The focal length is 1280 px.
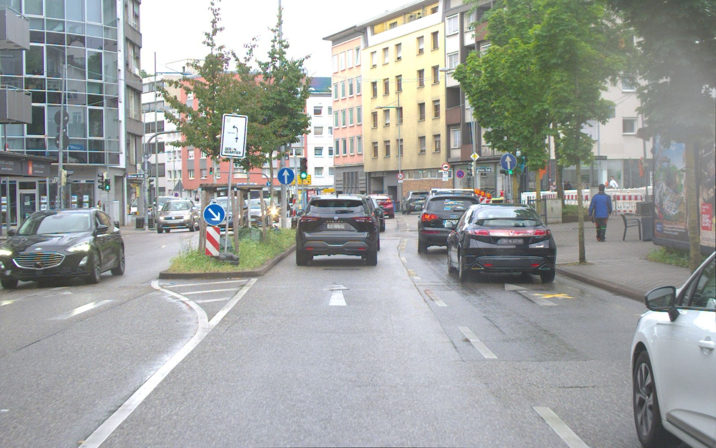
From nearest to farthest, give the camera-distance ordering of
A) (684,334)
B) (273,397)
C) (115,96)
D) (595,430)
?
(684,334)
(595,430)
(273,397)
(115,96)

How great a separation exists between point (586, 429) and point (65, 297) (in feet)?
41.3

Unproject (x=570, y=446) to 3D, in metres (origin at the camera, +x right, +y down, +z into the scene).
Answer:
(1.33, 1.40, 7.94)

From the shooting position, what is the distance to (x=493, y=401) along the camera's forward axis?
9682mm

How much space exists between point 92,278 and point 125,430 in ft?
54.9

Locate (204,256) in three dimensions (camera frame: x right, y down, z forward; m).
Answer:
(-2.91, 0.71, 24.70)

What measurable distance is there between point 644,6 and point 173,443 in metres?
12.2

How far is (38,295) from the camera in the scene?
20.3 meters

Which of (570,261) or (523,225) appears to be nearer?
(523,225)

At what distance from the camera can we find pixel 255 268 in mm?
24445

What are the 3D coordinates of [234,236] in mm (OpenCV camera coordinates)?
(-2588, 369, 27318)

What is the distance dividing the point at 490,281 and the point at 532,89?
1511 centimetres

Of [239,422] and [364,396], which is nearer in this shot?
[239,422]

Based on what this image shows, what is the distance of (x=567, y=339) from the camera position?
13.9 meters

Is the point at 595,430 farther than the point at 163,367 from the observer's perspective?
No

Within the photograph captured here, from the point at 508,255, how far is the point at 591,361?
10.9m

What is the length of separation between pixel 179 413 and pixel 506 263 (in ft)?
46.4

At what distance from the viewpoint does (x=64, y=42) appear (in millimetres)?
65252

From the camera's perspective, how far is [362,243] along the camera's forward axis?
27.9 metres

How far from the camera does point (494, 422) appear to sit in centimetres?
876

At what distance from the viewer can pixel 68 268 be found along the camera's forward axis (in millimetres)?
23977

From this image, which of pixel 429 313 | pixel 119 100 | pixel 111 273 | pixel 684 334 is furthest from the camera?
pixel 119 100

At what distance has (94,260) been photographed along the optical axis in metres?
24.0
